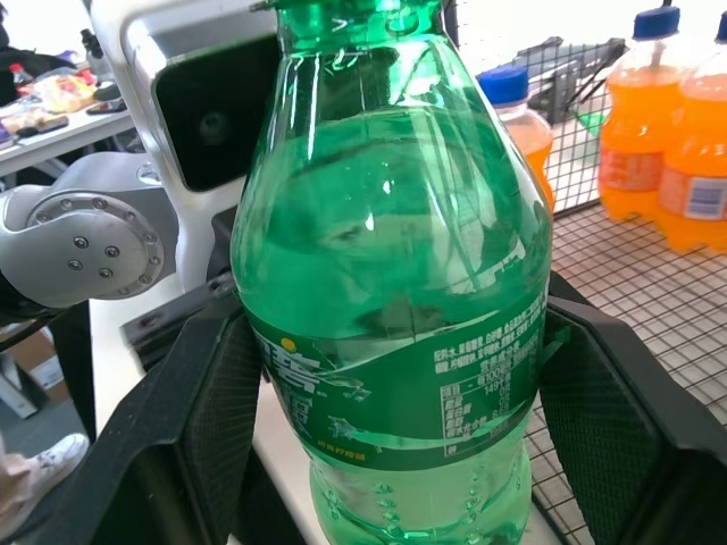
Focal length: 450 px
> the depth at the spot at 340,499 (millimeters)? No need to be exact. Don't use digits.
ninety-two millimetres
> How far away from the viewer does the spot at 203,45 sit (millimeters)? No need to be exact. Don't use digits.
ninety-two millimetres
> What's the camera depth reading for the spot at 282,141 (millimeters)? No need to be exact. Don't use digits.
seventy-four millimetres
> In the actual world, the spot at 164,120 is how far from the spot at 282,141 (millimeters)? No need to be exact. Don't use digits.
thirty-eight millimetres
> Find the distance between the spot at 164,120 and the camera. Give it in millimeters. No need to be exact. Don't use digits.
ninety-six millimetres
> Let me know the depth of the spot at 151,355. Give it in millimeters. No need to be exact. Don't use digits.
one hundred seven millimetres
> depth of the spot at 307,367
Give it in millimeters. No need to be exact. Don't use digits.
sixty-nine millimetres
